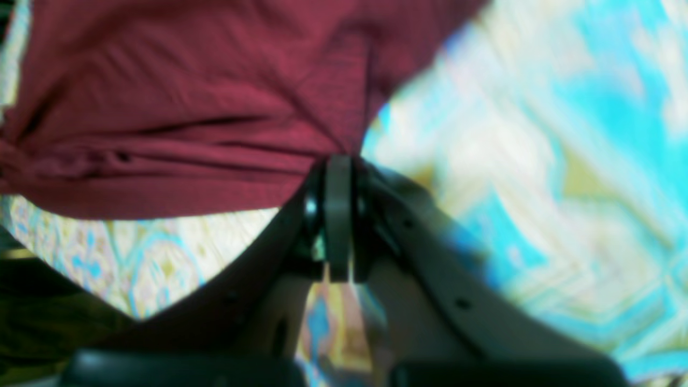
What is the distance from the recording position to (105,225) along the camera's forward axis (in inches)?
9.42

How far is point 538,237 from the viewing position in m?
0.090

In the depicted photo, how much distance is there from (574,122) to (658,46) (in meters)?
0.026

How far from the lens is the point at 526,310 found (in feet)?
0.301

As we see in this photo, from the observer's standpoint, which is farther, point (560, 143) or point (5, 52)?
point (5, 52)

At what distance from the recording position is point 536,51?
0.300 feet

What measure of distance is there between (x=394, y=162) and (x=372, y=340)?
0.236 feet

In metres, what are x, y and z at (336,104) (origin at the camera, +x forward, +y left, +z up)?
(0.119, 0.003, 0.037)

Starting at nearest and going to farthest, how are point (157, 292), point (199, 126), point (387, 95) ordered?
point (387, 95), point (199, 126), point (157, 292)

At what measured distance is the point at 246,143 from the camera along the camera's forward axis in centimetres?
14.9

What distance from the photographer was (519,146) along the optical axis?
9.3cm

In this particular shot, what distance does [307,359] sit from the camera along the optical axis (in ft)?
0.446

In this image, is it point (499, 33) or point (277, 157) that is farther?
point (277, 157)

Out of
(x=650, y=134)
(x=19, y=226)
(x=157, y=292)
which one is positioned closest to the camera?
(x=650, y=134)

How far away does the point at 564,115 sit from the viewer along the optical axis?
0.287 ft

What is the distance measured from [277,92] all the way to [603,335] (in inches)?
5.89

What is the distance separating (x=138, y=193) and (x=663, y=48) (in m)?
0.251

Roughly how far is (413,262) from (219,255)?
13.6cm

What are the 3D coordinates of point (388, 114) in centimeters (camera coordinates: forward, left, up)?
(11.7, -1.8, 3.1)

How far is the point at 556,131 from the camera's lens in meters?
0.088

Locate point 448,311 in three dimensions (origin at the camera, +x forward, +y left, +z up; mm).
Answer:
(56, -20, -22)

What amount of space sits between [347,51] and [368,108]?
0.98 inches

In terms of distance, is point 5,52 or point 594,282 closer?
point 594,282
